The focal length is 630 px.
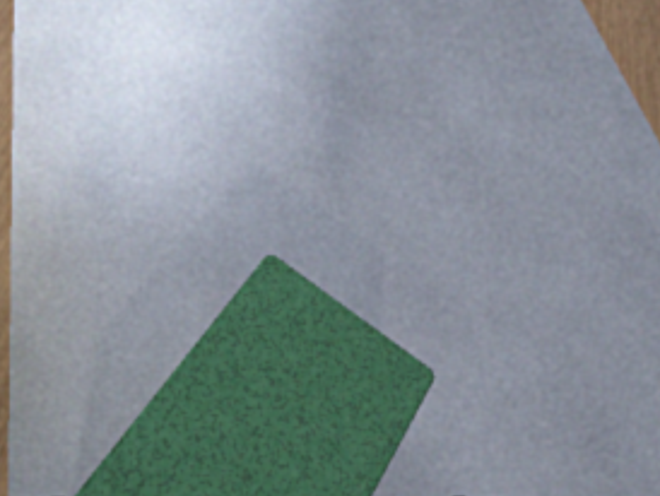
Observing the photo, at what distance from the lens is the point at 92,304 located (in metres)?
0.20

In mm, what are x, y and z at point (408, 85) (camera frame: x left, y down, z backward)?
(-33, -74, -305)

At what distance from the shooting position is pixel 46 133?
22.4 cm

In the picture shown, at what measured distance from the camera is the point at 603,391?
10.23 inches

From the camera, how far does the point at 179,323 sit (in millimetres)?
209

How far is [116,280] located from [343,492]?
101mm

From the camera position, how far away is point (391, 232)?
0.26 m

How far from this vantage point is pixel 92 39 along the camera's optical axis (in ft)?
0.83

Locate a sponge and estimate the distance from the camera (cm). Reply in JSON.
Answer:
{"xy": [254, 465], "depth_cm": 15.8}

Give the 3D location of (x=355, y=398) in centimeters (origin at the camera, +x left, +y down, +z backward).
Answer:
(-0.5, 4.1, -17.8)

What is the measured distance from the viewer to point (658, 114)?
35.5 cm

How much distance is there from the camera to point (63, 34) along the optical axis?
0.25 m
